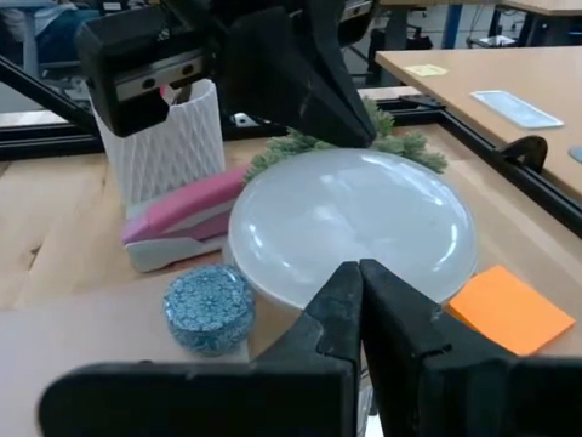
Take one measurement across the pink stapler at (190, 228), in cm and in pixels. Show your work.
Actual span ≈ 6.1 cm
Edges: (179, 190), (199, 254)
Span in the image = √((199 - 179)² + (254 - 190)²) = 67 px
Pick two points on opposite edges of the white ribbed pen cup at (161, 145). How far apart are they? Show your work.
Actual span ≈ 11.1 cm
Edges: (111, 164), (219, 125)
Span in the image = √((219 - 111)² + (164 - 125)²) = 115 px
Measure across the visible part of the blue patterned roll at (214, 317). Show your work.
Actual span ≈ 6.3 cm
Edges: (191, 271), (230, 349)
Span in the image = √((230 - 191)² + (349 - 271)²) = 87 px
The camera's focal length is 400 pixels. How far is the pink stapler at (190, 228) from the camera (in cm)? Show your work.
Depth = focal length · actual span / span in the image = 400 · 6.1 / 67 = 36.4 cm
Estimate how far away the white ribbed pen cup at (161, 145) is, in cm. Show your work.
Depth = focal length · actual span / span in the image = 400 · 11.1 / 115 = 38.6 cm
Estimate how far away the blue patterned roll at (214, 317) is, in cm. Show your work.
Depth = focal length · actual span / span in the image = 400 · 6.3 / 87 = 29.0 cm
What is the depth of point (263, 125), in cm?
57.8
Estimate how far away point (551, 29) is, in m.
2.279
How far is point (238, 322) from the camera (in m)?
0.265
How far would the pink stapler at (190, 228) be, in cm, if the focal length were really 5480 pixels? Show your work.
Depth = focal length · actual span / span in the image = 5480 · 6.1 / 67 = 498.9 cm
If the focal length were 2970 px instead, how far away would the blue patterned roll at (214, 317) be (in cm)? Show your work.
Depth = focal length · actual span / span in the image = 2970 · 6.3 / 87 = 215.1 cm
